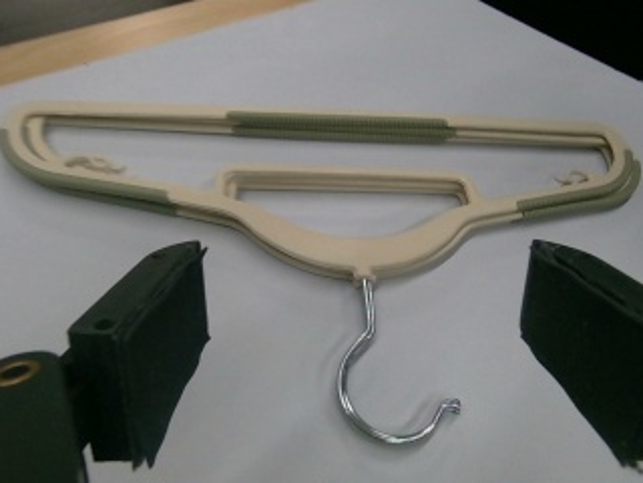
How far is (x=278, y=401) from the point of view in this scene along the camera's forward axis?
0.616ft

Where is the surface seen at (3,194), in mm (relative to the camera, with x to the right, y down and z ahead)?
(-179, -27, 243)

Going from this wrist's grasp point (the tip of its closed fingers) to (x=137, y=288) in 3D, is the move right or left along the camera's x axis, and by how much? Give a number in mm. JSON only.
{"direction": "left", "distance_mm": 42}

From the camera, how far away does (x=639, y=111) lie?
363mm

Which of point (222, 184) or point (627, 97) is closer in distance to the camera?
point (222, 184)

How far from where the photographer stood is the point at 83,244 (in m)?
0.228

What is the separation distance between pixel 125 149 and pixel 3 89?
0.364 feet

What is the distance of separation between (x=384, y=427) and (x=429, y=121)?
209 mm

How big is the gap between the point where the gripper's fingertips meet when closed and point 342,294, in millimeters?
113

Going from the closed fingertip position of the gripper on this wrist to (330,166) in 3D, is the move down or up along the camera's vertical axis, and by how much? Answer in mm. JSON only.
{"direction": "up", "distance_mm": 56}

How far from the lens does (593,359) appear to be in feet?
0.259

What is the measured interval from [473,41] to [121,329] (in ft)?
1.432

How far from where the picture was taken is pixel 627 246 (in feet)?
0.870

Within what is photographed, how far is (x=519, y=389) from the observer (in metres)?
0.202

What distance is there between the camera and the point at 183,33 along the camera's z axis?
16.13 inches

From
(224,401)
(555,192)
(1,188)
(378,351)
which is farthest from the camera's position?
(555,192)

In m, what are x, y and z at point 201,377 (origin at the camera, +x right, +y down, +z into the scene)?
(-0.053, 0.060, 0.191)

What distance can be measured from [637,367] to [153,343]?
80 mm

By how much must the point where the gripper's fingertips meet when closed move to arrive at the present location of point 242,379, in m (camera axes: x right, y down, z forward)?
(-0.044, 0.053, 0.078)

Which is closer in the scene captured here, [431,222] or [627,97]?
[431,222]

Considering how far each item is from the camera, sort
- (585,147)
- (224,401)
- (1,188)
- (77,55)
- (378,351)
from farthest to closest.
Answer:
(77,55) → (585,147) → (1,188) → (378,351) → (224,401)

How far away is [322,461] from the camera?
0.175 m

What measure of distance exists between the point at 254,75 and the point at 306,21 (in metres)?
0.106

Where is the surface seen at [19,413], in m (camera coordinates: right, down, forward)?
(-0.038, 0.022, 0.055)

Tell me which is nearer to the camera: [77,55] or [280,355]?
[280,355]

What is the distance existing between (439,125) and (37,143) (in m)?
0.261

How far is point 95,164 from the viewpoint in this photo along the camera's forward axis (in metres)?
0.264
